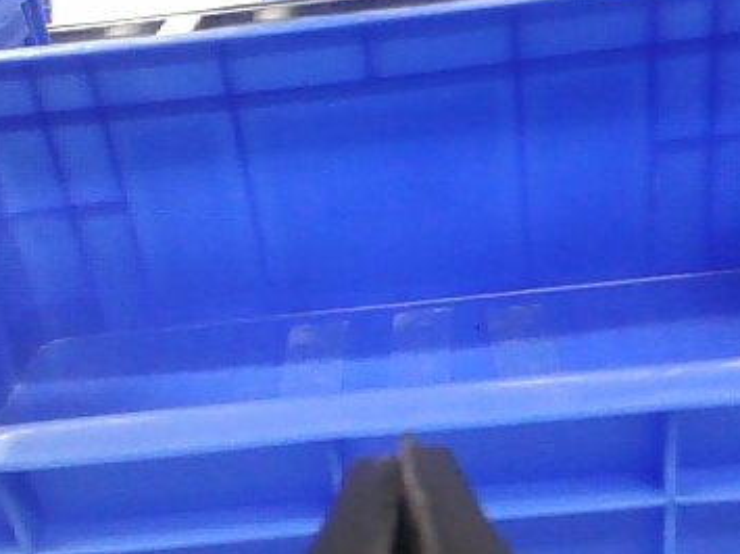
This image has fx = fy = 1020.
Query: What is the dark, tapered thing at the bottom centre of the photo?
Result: The gripper's fingers
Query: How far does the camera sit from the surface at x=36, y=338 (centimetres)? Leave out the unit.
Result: 55.5
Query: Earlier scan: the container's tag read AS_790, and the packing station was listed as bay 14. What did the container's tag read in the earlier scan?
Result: AS_790
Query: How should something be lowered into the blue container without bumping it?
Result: Keep it clear of the raised front rim and lower it slowly into the open space behind.
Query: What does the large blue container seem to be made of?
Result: It seems to be made of hard moulded plastic.
